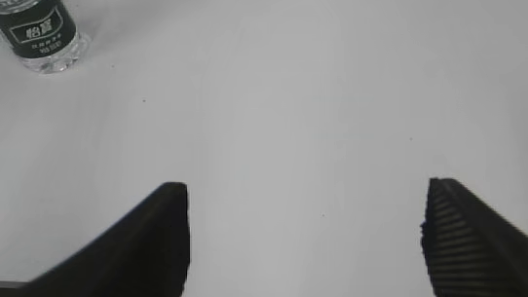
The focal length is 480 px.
Horizontally, the bottle near [36, 11] is offset from the gripper to the left.
In camera coordinates, the bottle near [36, 11] has a depth of 37.9 centimetres.
